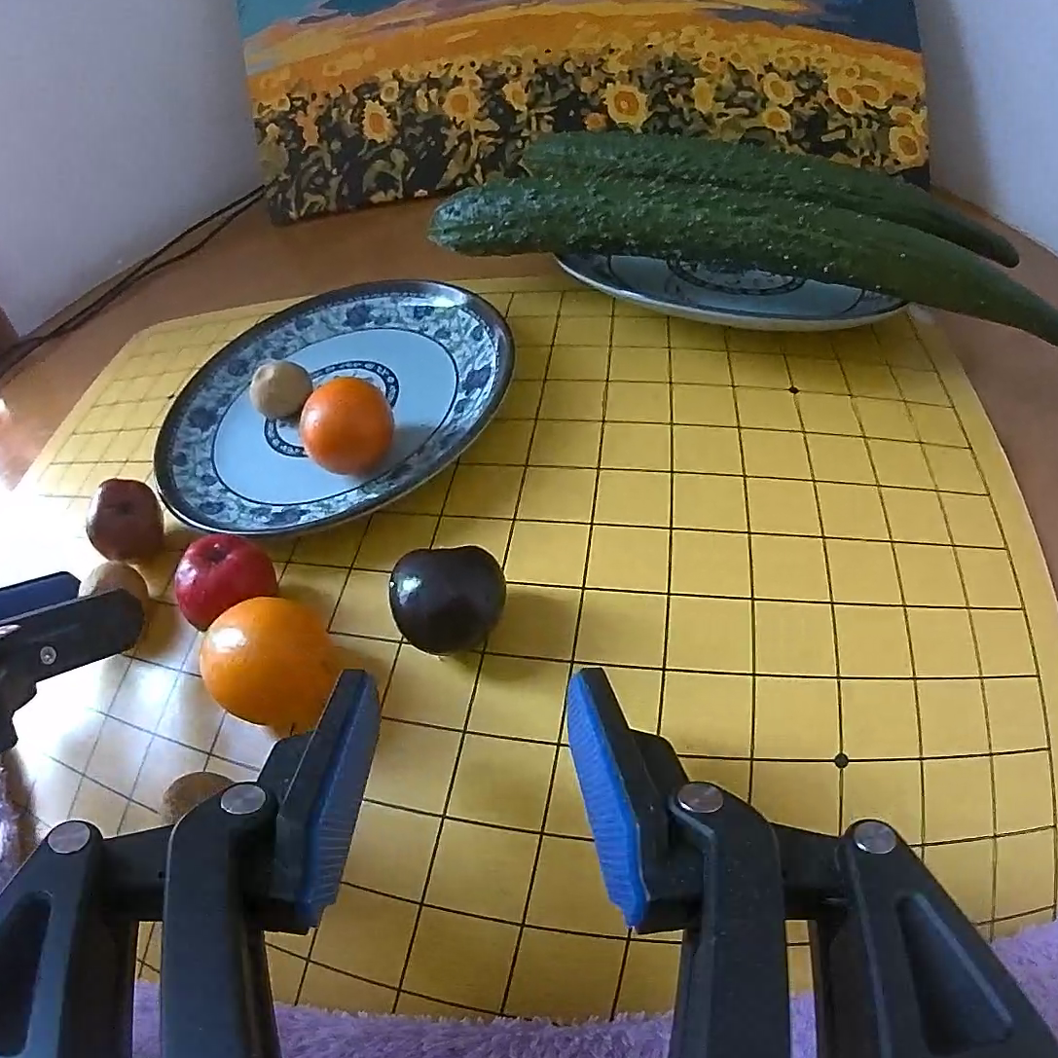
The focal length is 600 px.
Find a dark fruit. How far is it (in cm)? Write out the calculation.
Position in the image: (445, 596)
Opposite edges: (389, 605), (505, 595)
Apparent size = √((505 - 389)² + (605 - 595)²) = 116 px
Actual size ≈ 2.8 cm
Depth = focal length · actual size / apparent size = 600 · 2.8 / 116 = 14.5 cm
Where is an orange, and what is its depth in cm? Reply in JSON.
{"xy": [272, 666], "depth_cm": 13.4}
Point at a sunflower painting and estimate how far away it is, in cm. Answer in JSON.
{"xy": [428, 24], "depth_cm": 29.7}
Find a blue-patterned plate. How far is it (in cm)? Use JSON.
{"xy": [434, 345], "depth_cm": 23.9}
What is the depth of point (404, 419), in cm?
21.3
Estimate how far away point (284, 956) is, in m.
0.112
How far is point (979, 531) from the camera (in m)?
0.142
